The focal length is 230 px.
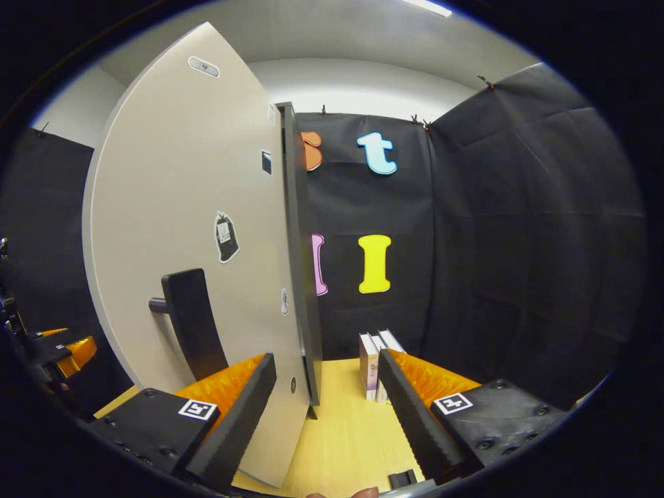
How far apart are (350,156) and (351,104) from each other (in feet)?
1.401

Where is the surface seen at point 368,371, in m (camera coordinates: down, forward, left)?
(0.412, 0.564, -0.114)

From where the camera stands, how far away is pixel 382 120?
3.273 ft

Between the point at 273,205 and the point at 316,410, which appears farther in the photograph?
the point at 316,410

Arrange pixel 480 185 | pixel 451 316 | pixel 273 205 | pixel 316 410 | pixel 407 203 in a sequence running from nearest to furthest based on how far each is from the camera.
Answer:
pixel 273 205 < pixel 316 410 < pixel 480 185 < pixel 451 316 < pixel 407 203

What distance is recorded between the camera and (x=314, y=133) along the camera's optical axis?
3.087ft

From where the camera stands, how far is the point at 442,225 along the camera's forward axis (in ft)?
3.171

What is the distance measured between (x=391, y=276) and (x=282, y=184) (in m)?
0.787

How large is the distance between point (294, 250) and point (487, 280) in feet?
2.398

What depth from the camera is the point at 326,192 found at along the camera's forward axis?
97.1 centimetres

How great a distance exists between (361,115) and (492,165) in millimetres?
738

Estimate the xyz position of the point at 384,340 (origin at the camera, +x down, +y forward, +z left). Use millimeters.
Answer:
(318, 617, -167)

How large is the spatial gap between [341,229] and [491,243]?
643 mm

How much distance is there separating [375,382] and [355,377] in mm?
174

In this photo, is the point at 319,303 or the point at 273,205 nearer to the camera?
the point at 273,205

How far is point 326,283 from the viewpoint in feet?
3.269

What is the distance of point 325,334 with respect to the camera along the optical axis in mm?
1011

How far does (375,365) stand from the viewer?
561mm

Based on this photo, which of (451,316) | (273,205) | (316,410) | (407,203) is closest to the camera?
(273,205)

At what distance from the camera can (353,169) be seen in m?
0.973

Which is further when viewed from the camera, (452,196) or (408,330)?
(408,330)

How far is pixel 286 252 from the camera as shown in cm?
39.8

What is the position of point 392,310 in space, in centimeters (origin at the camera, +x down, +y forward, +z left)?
(34.7, 103.6, -30.5)
